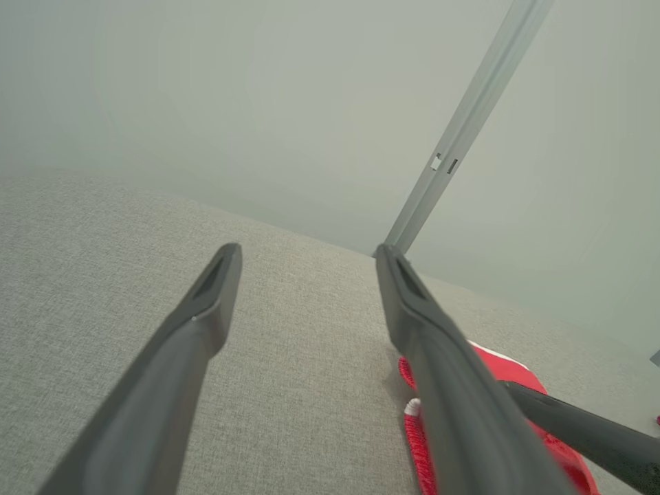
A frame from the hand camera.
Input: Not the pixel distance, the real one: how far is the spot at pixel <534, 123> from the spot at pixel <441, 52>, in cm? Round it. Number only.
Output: 26
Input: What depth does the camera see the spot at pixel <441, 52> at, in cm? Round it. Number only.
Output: 65
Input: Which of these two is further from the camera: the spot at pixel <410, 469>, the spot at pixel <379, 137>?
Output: spot at pixel <379, 137>
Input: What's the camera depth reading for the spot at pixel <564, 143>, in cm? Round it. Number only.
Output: 76
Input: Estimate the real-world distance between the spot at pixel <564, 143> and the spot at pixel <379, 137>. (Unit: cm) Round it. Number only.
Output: 41
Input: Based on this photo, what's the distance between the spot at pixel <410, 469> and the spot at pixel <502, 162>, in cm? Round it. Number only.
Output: 71
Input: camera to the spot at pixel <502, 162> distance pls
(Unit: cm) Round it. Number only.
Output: 78
